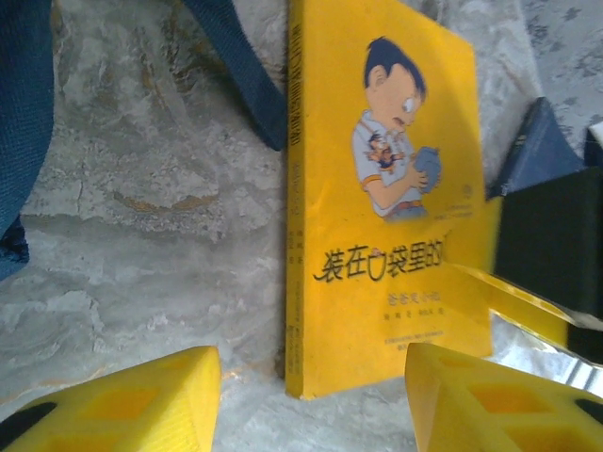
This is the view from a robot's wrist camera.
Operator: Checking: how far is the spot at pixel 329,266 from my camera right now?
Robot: 0.170 meters
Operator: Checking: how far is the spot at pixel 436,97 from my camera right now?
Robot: 0.227 meters
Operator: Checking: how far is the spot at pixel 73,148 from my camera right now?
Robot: 0.126 meters
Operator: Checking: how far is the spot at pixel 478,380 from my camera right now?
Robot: 0.070 meters
